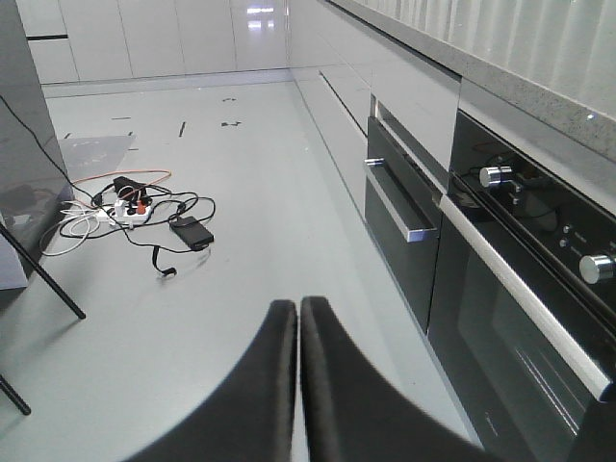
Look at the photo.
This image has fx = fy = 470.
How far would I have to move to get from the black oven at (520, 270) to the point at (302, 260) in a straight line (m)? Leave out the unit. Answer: 1.07
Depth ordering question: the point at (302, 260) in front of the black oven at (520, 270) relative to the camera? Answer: No.
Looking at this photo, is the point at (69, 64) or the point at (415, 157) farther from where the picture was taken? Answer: point at (69, 64)
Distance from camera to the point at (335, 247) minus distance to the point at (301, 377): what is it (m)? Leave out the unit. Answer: 1.68
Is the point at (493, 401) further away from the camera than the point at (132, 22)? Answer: No.
